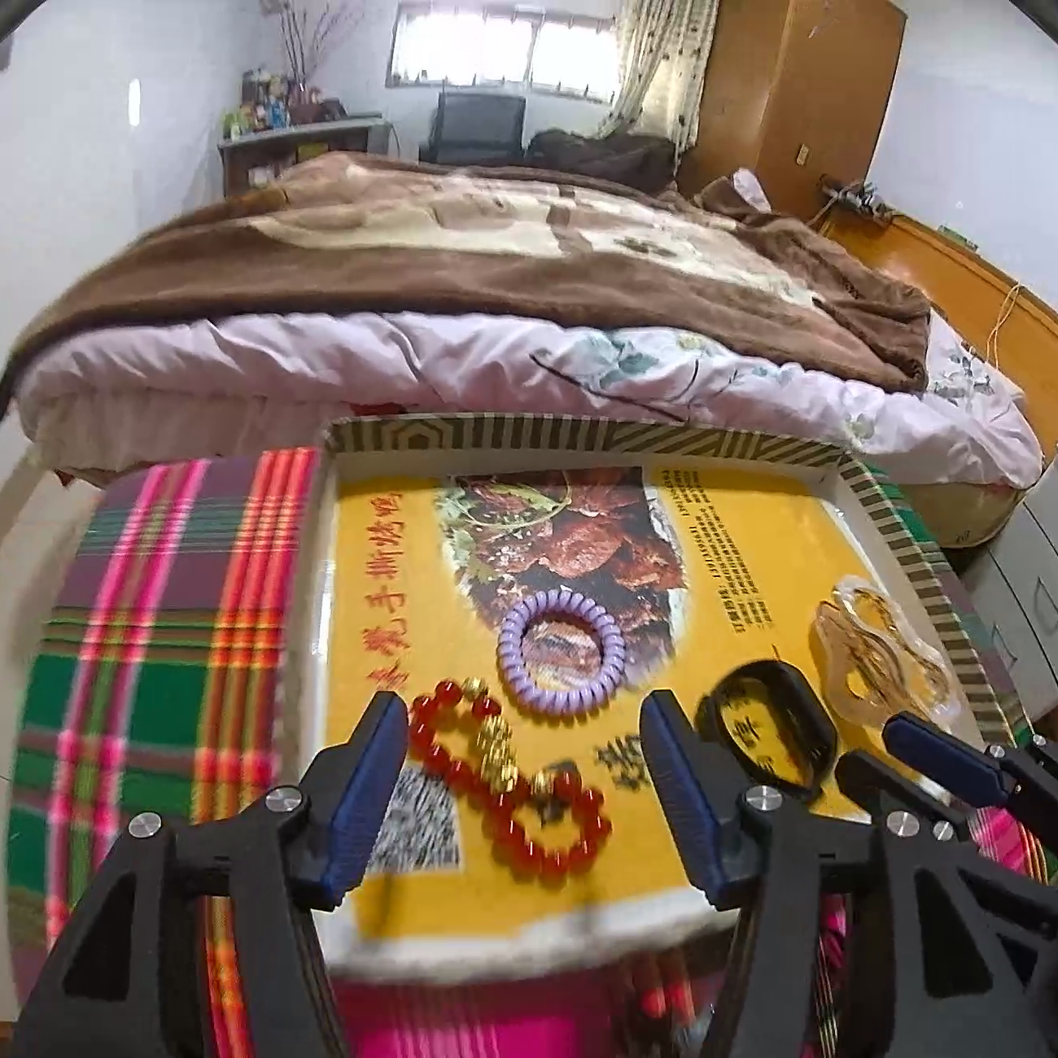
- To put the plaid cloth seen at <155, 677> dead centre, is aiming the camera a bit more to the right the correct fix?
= no
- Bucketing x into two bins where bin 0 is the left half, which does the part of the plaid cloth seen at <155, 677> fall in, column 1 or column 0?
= column 0
